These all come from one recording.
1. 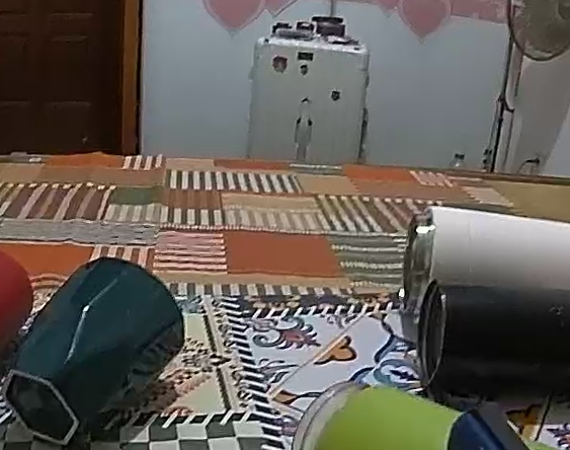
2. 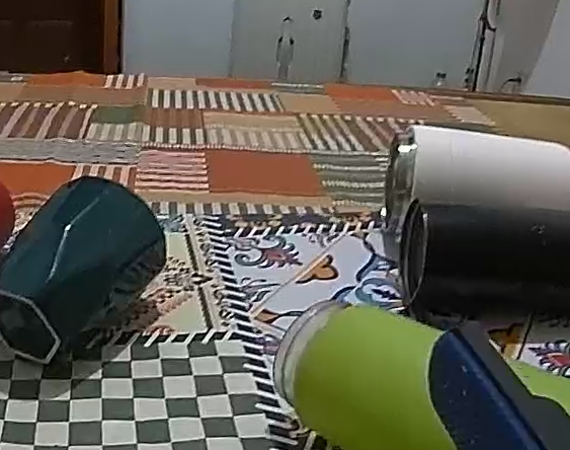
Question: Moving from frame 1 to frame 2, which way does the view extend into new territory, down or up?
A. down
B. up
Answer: A

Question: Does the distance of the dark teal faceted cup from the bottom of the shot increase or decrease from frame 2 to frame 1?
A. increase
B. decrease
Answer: B

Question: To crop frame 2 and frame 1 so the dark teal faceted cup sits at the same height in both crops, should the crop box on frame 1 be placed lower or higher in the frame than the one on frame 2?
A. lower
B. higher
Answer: A

